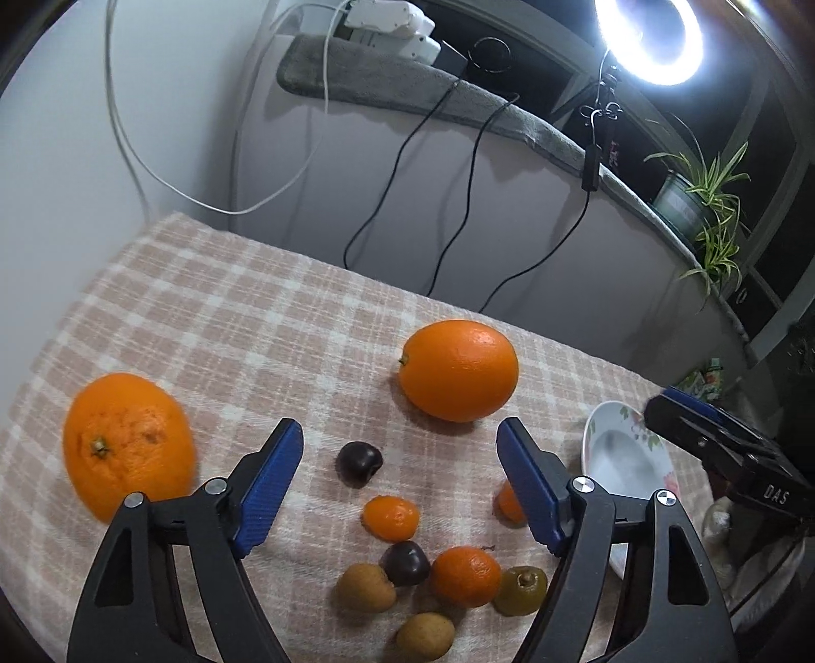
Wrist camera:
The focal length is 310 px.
> When carrying the large orange @ (x=459, y=366) past obstacles, does the arm need less clearance than with the tiny orange fruit @ (x=391, y=518)?
no
> If an opening were sized for the large orange @ (x=459, y=366) but the tiny orange fruit @ (x=391, y=518) needed to pass through, would it be too narrow or too wide?
too wide
